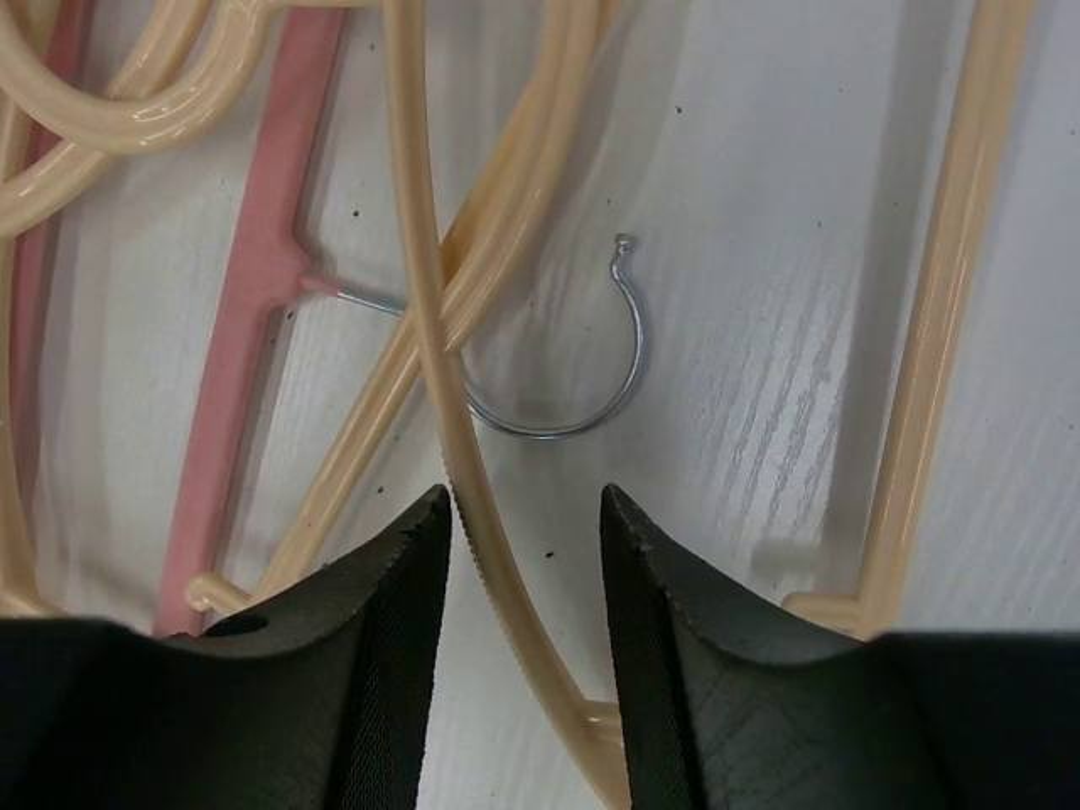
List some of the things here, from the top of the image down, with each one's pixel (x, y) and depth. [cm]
beige plastic hanger: [169, 34]; 13.8 cm
beige plastic hanger: [993, 58]; 12.7 cm
beige plastic hanger: [183, 110]; 13.1 cm
beige plastic hanger: [510, 210]; 13.1 cm
pink plastic hanger: [34, 250]; 16.2 cm
pink plastic hanger: [267, 270]; 15.5 cm
beige plastic hanger: [476, 274]; 13.3 cm

